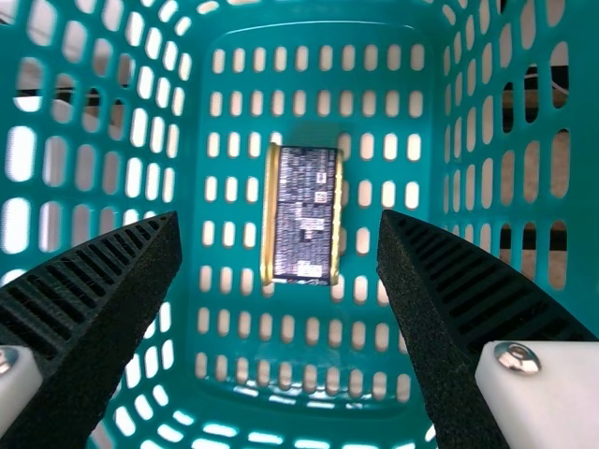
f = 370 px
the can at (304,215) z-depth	23.9cm.
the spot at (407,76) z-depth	28.6cm.
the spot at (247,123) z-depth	30.3cm.
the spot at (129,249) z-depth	10.7cm.
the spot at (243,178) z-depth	30.3cm.
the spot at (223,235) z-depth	30.4cm.
